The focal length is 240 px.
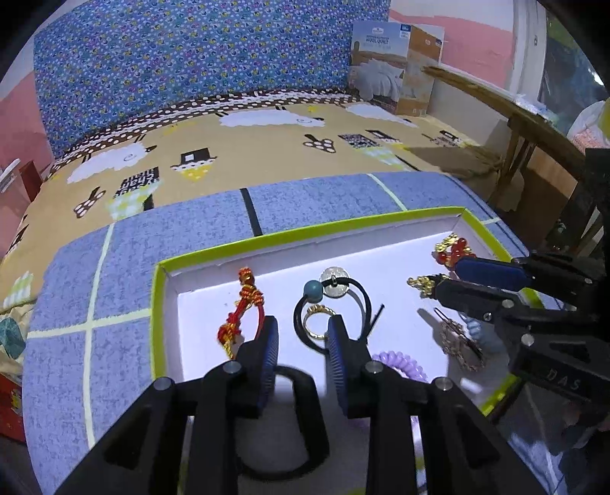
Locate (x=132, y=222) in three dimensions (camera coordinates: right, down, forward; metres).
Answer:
(-0.176, -0.041, 0.197)

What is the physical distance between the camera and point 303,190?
0.237m

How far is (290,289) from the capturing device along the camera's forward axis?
0.160 m

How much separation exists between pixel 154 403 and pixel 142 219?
0.685 feet

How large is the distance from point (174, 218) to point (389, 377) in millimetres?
220

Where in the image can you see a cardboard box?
[396,68]

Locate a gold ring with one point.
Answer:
[317,323]

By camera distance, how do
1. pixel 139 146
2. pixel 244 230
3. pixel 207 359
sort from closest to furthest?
pixel 207 359 < pixel 244 230 < pixel 139 146

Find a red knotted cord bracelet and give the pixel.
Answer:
(240, 310)

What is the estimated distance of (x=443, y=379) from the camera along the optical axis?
65 millimetres

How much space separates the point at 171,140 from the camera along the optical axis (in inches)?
21.18

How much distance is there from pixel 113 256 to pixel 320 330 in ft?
0.639

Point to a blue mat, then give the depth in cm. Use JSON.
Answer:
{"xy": [190, 236], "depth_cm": 18.8}

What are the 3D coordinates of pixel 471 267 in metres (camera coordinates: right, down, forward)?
(0.118, 0.004, 0.133)

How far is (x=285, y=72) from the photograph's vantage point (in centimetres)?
91.9

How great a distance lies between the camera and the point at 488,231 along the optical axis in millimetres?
176

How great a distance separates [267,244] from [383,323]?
93mm

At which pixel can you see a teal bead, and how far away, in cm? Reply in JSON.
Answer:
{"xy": [315, 288], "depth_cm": 14.8}

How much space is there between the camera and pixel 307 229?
15.6cm

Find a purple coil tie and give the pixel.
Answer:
[400,365]

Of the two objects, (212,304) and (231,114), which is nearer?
(212,304)

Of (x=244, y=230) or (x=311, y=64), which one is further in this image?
(x=311, y=64)

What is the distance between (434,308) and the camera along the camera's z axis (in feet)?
0.507
